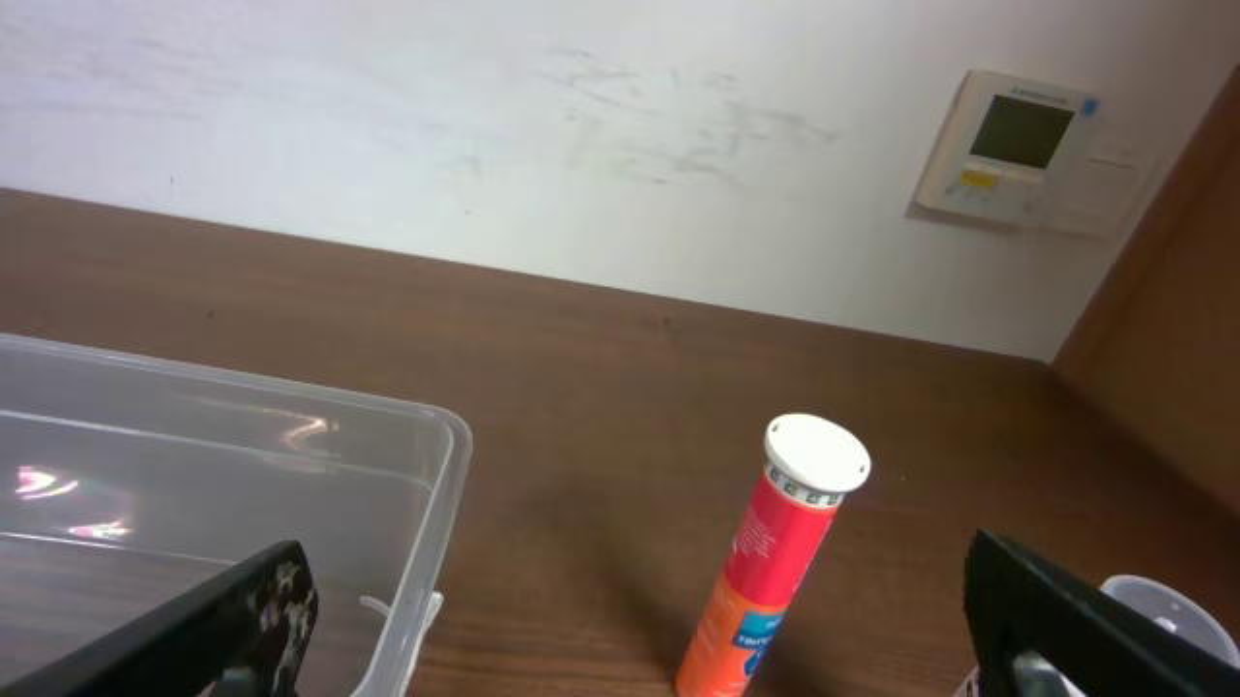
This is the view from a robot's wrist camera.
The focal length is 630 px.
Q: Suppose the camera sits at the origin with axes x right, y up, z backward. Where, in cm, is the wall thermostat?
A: (38.1, 20.0, -58.8)
